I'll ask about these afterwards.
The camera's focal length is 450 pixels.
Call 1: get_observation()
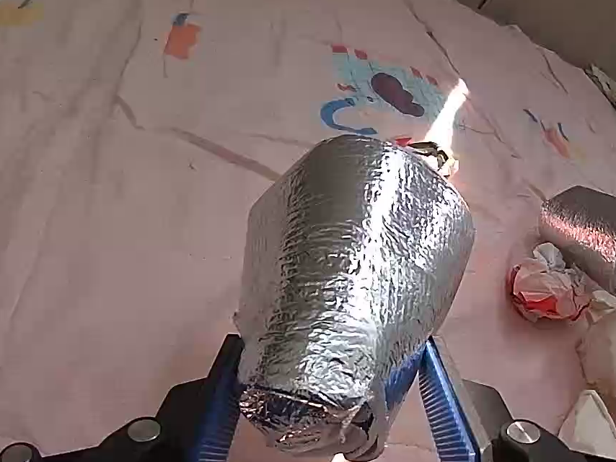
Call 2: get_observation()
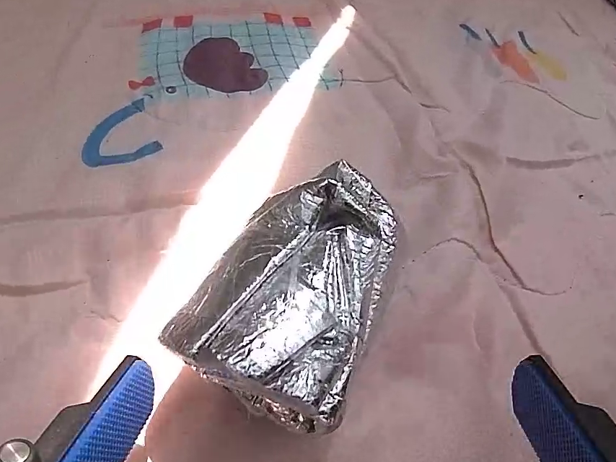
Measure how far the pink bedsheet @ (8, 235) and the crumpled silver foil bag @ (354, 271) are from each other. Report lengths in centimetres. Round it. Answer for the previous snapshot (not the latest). 15 cm
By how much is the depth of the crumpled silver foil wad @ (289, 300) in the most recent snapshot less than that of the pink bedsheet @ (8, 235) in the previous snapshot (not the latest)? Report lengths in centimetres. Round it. 4 cm
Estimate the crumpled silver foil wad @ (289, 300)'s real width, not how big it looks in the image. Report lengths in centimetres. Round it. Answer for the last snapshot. 5 cm
